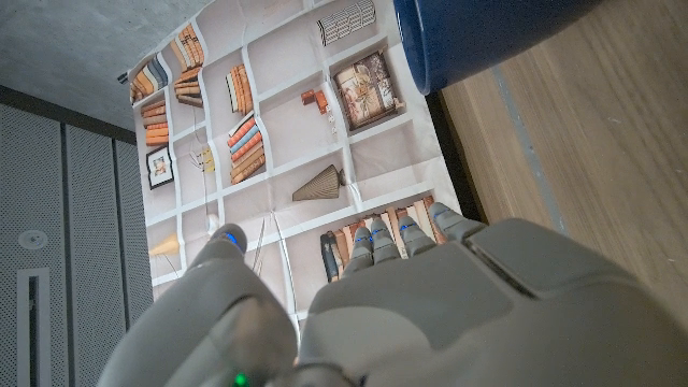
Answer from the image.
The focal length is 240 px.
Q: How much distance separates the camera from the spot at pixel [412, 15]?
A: ~6.4in
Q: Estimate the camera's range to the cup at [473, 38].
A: ~4.9in
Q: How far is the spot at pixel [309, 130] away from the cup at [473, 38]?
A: ~19.1in
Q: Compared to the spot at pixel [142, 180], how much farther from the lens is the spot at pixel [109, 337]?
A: ~12.7in
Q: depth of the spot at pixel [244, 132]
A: ~24.5in
